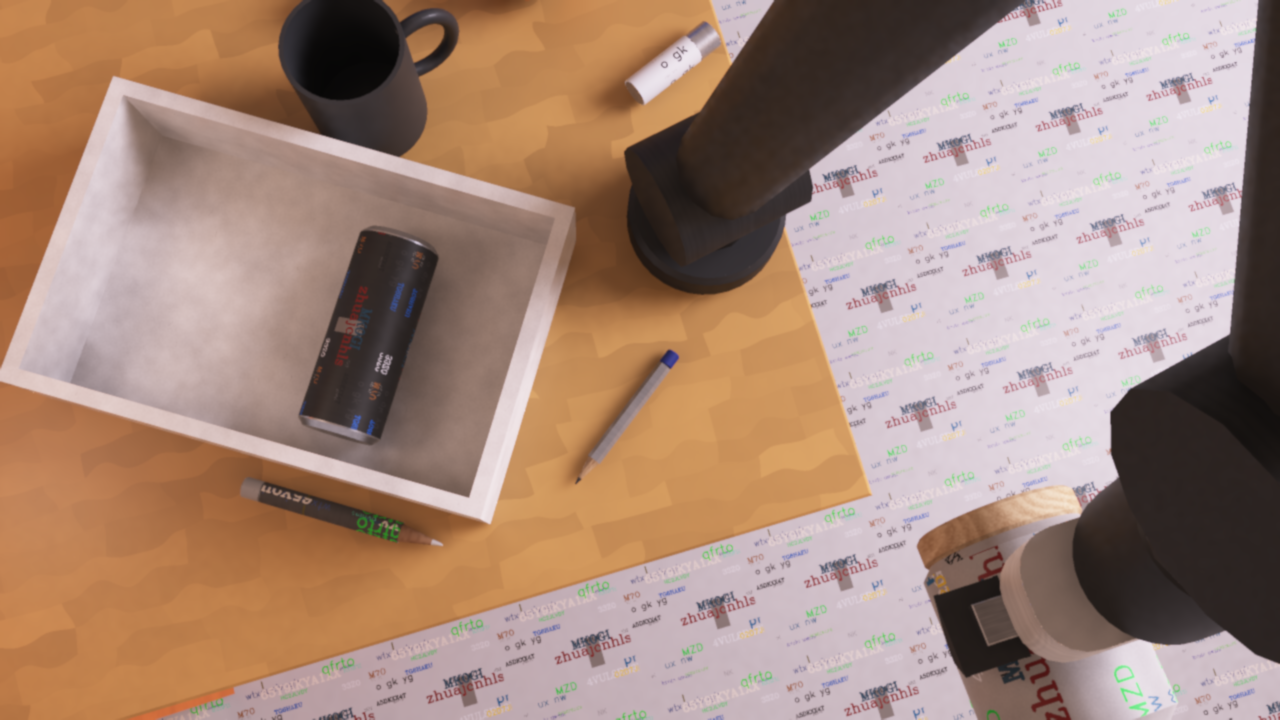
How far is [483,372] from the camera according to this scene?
2.696 feet

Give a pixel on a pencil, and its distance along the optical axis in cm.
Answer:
(629, 412), 81.5 cm

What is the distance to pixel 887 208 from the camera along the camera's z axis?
1807mm

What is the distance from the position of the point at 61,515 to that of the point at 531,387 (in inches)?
12.32

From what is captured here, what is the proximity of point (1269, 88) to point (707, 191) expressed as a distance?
0.448 metres

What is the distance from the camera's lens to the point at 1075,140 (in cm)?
183.8

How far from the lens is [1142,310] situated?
179.6 cm

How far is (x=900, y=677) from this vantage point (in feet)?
5.549

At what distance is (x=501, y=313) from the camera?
829mm

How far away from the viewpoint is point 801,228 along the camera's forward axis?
1.797 meters

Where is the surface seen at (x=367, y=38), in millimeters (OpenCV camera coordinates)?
(-180, -213, 818)

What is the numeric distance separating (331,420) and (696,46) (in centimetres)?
35.2

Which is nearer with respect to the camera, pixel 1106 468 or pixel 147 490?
pixel 147 490

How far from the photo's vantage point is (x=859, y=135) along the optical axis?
1825mm

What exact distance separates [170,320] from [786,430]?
0.416 m

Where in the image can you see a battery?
(673, 63)

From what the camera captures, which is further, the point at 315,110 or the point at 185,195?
the point at 185,195

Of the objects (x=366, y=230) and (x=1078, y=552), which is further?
(x=366, y=230)

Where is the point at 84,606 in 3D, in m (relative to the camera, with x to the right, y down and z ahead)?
(-0.354, 0.157, 0.788)
